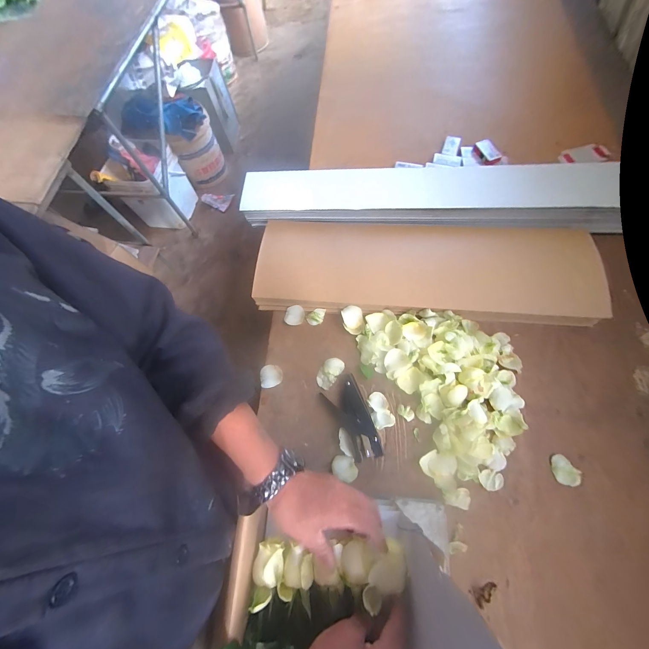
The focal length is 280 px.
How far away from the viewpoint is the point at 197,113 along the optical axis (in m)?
1.375

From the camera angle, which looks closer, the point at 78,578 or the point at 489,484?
the point at 78,578

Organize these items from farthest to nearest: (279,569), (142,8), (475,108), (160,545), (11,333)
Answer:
(142,8)
(475,108)
(279,569)
(160,545)
(11,333)

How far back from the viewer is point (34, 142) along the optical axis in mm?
852

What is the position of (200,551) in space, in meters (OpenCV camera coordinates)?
(-0.109, 0.200, 0.250)

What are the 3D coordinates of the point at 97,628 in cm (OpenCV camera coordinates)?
(-14.2, 19.0, 17.7)

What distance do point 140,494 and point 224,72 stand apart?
8.494 ft

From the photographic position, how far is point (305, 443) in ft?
1.752

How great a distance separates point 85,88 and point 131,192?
416mm

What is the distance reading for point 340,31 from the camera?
3.360 feet

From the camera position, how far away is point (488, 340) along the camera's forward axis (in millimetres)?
563

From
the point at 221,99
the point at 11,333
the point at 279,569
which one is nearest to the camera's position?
the point at 11,333

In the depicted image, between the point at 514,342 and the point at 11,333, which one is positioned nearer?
the point at 11,333

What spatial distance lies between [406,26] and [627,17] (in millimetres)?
684

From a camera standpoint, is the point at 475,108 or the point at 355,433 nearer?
the point at 355,433

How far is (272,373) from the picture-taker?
57.9cm

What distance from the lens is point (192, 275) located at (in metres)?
1.544

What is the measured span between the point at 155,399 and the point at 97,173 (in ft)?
5.066

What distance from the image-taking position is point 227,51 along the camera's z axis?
187.9cm

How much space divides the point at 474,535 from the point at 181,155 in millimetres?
1968

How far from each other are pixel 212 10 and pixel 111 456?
259.7cm

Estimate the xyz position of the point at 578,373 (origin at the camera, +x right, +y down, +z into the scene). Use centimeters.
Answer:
(48.7, 9.5, 54.5)

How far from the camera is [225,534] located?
0.277 metres
